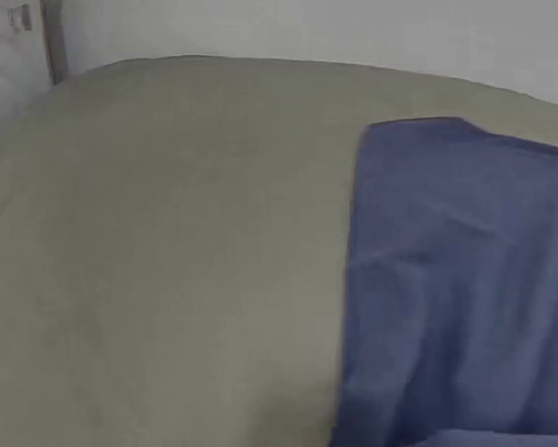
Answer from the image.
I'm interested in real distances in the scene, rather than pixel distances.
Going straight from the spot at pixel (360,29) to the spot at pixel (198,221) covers 81.2 cm.
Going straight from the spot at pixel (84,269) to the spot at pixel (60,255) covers 4.0 cm.
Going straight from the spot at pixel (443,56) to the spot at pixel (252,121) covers 63.9 cm.
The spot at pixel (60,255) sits 30.6 cm from the camera.
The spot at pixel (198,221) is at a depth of 32.3 cm.
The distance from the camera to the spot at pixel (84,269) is 28.6 cm.
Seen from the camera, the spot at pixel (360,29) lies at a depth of 92.7 cm.
